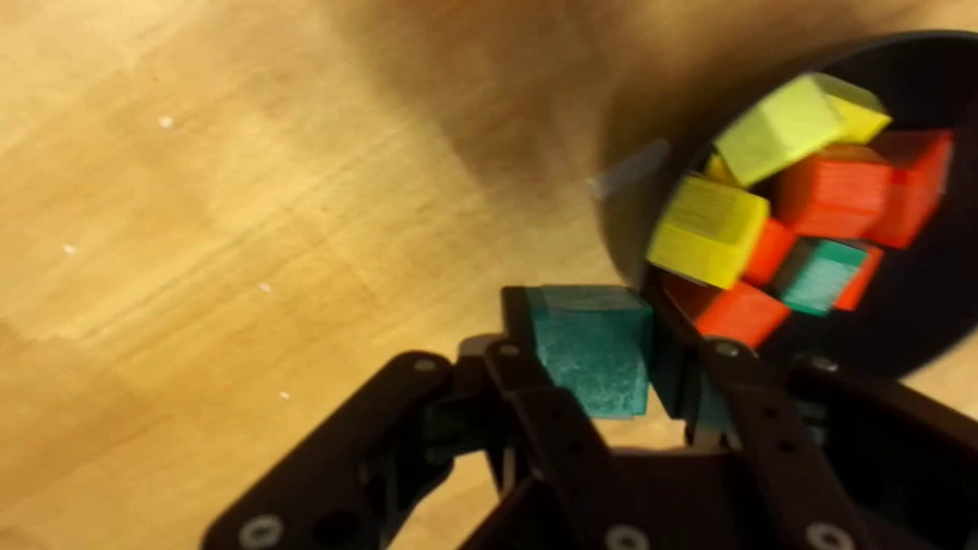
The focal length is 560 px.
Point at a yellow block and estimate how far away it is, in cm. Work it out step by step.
Position in the image: (707, 233)
Endpoints: (687, 277), (728, 185)
Apparent span = sqrt((728 - 687)^2 + (277 - 185)^2) = 101 px
Real span: about 4.1 cm
Distance from the camera = focal length * real span / apparent span = 560 * 4.1 / 101 = 22.7 cm
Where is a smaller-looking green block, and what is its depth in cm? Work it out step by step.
Position in the image: (826, 277)
Endpoints: (792, 309), (838, 241)
Apparent span = sqrt((838 - 792)^2 + (309 - 241)^2) = 82 px
Real span: about 3.5 cm
Distance from the camera = focal length * real span / apparent span = 560 * 3.5 / 82 = 23.9 cm
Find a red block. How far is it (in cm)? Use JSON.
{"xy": [837, 192], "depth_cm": 22.1}
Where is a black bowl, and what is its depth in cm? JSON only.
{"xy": [928, 84], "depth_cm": 21.2}
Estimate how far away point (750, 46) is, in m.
0.24
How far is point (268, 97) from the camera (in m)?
0.24
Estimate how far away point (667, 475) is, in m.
0.09
